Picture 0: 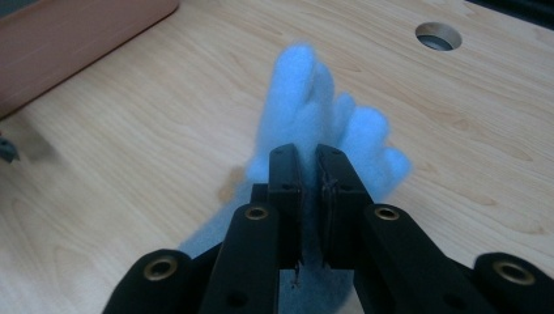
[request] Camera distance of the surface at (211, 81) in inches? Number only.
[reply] 11.0
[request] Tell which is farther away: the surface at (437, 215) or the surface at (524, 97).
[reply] surface at (524, 97)
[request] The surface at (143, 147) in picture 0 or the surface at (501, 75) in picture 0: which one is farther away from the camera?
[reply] surface at (501, 75) in picture 0
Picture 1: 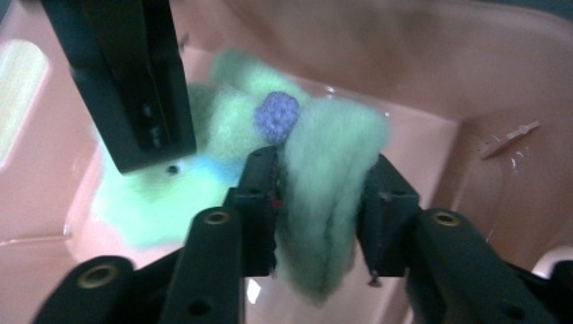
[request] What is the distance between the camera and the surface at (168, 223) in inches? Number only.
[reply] 3.9
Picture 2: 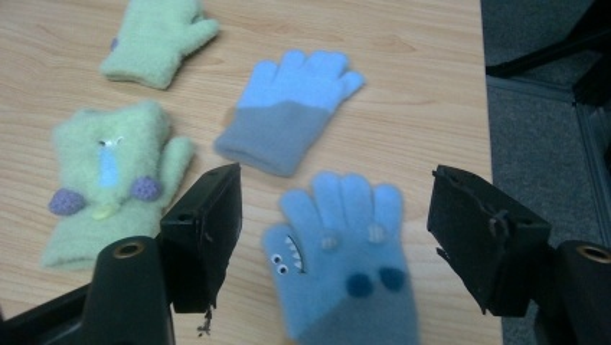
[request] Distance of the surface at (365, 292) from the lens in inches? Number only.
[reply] 6.4
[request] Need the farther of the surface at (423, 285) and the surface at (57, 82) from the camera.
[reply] surface at (57, 82)
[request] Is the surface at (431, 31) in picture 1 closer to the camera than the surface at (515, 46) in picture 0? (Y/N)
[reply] Y.
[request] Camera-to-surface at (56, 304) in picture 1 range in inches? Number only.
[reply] 1.9
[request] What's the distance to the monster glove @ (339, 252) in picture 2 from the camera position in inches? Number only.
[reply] 6.9
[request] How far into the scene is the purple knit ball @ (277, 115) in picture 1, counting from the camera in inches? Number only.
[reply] 3.4
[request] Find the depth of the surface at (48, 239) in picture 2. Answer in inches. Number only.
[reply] 7.4
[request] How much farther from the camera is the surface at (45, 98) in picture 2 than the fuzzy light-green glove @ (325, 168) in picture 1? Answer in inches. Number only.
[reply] 6.5
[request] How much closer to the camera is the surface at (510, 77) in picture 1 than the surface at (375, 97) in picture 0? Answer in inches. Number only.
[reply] 6.9
